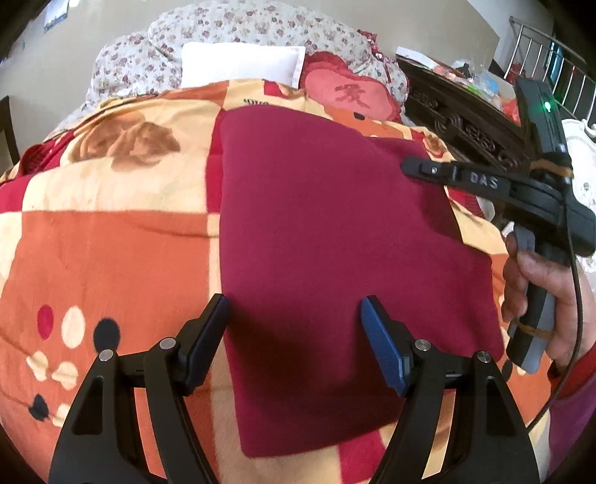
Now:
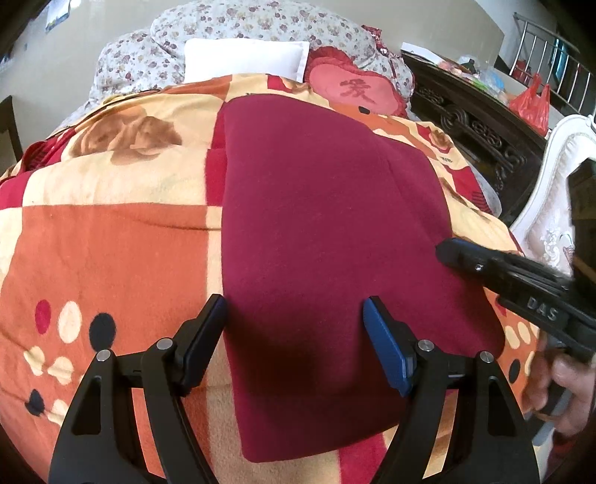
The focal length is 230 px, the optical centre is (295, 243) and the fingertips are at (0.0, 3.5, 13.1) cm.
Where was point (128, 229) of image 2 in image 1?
[130, 236]
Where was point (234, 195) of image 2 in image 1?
[233, 200]
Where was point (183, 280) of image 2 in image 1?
[185, 285]
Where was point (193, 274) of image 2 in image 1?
[195, 279]
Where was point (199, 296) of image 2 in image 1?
[201, 299]
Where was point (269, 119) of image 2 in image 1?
[268, 129]
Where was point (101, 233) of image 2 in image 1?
[103, 239]
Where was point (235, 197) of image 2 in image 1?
[234, 203]
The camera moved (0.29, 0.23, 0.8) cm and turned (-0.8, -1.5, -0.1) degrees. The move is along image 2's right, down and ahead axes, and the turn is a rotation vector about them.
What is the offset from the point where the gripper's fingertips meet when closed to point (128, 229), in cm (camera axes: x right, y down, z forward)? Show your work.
Same point in image 1: (130, 236)
Lens distortion: too large to triangulate
Depth ≈ 15.5 cm
Right of the camera ≈ -13.9 cm
Down from the camera ≈ -1.1 cm
Offset = (right, down, depth) - fingertips = (-13.9, -1.1, 15.5) - (0.0, 3.5, 13.1) = (-13.9, -4.6, 2.4) cm
Between the fingers? no
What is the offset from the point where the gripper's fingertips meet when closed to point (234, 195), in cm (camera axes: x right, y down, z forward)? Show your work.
Same point in image 1: (233, 200)
Lens distortion: small
With the camera's turn undone = (233, 200) rotated by (0.8, 1.5, 0.1) degrees = (239, 197)
Disparity in x = 239 - 234 = 5 px, too small to triangulate
Depth ≈ 13.2 cm
Right of the camera ≈ -3.6 cm
Down from the camera ≈ -2.9 cm
Offset = (right, down, depth) - fingertips = (-3.6, -2.9, 13.2) - (0.0, 3.5, 13.1) = (-3.6, -6.4, 0.1) cm
Between the fingers? no
